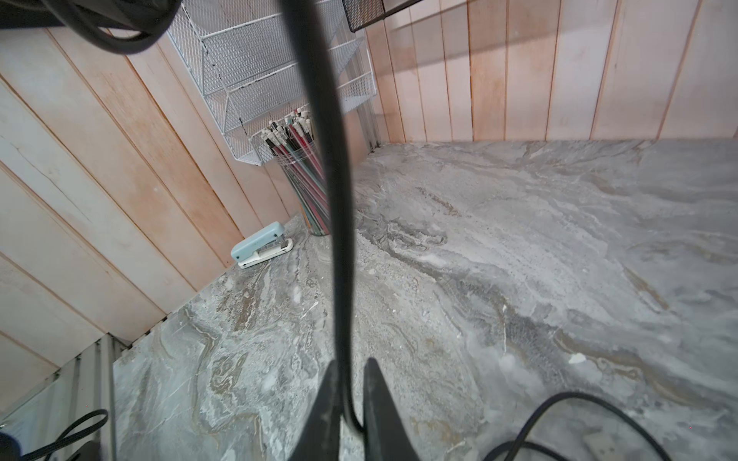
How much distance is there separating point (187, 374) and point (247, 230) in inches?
12.56

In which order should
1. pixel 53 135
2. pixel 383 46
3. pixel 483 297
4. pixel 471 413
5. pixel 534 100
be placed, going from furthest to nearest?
pixel 383 46 → pixel 534 100 → pixel 53 135 → pixel 483 297 → pixel 471 413

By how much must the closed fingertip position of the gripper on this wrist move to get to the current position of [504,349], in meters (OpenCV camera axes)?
(0.137, 0.052, 0.134)

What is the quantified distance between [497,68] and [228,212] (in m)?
0.60

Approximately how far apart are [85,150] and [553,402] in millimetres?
645

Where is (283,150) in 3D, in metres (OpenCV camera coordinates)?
(-0.101, -0.104, 0.384)

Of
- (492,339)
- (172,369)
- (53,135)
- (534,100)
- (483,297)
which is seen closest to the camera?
(492,339)

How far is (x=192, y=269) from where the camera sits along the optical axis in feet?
1.76

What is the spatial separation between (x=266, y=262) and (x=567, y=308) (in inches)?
16.42

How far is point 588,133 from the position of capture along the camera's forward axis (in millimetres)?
449

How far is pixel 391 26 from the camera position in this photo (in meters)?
0.58

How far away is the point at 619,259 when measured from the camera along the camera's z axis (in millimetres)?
255

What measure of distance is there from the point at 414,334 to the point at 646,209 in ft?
0.95

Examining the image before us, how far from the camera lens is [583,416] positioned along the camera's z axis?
0.590 feet

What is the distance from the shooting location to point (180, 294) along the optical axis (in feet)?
1.74

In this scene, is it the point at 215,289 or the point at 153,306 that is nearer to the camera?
the point at 215,289

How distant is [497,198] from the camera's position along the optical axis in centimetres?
38.6

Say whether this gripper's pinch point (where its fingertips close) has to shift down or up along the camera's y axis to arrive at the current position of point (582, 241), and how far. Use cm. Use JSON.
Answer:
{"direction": "up", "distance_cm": 3.4}

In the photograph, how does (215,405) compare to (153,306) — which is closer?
(215,405)

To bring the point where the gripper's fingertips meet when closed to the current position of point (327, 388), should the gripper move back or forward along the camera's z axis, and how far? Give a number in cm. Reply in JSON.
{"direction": "back", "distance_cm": 2.2}

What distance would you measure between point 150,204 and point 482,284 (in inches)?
21.65

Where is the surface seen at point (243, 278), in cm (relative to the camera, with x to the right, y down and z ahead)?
(-18.4, 8.6, 44.7)

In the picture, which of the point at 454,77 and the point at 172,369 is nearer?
the point at 172,369

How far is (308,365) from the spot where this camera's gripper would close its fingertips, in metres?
0.21

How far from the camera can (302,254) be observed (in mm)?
442

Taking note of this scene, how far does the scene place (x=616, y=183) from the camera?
0.33 m

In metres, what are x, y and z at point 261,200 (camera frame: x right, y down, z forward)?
(-0.208, -0.054, 0.607)
